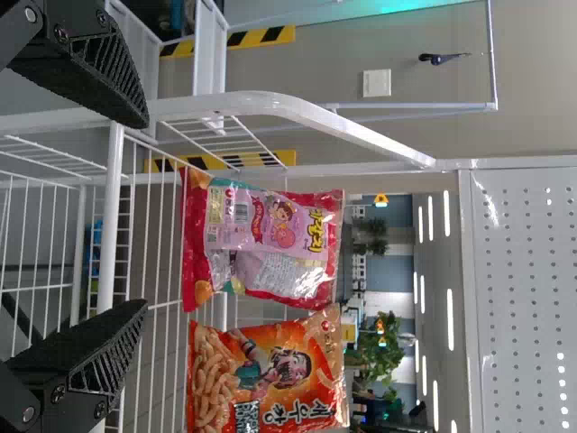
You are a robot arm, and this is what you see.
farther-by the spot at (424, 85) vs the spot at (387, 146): 109 centimeters
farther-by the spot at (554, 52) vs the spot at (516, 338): 93 centimeters
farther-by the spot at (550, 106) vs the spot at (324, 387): 89 centimeters
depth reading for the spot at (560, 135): 134 centimeters
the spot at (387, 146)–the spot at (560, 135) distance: 133 centimeters
